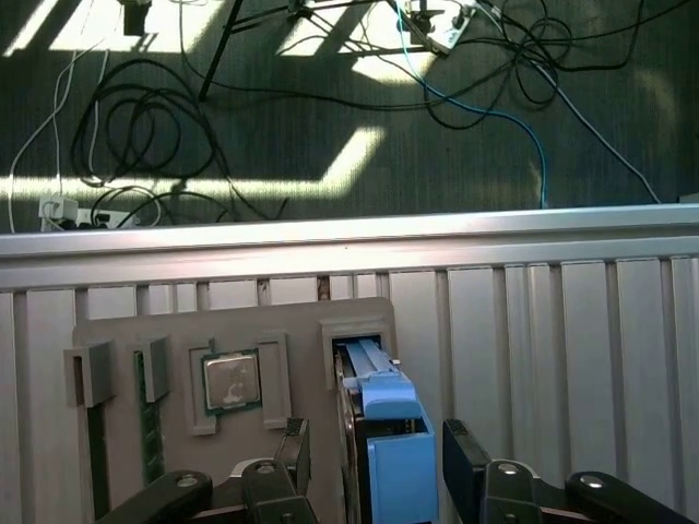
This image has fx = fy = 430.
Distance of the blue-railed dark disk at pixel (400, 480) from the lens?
12.8 cm.

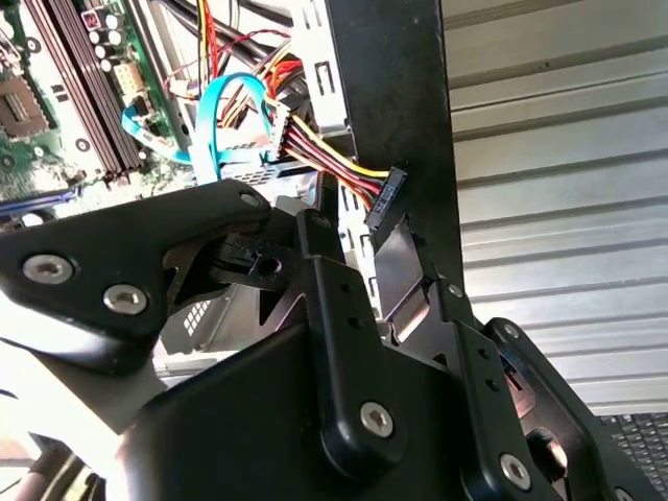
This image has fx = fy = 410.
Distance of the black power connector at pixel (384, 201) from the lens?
14.8 cm.

